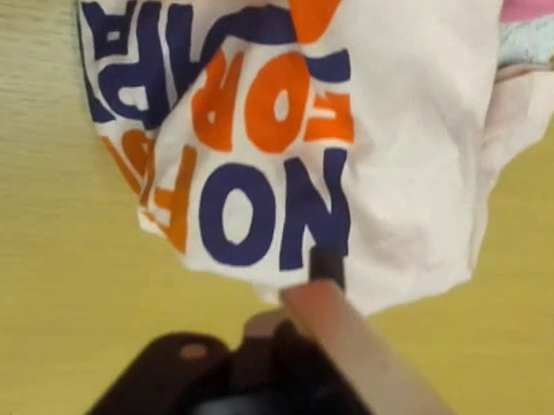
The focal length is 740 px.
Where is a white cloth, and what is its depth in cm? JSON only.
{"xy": [311, 119], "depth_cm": 25.1}
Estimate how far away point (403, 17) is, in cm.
23.4
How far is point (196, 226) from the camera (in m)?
0.27
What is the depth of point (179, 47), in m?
0.27
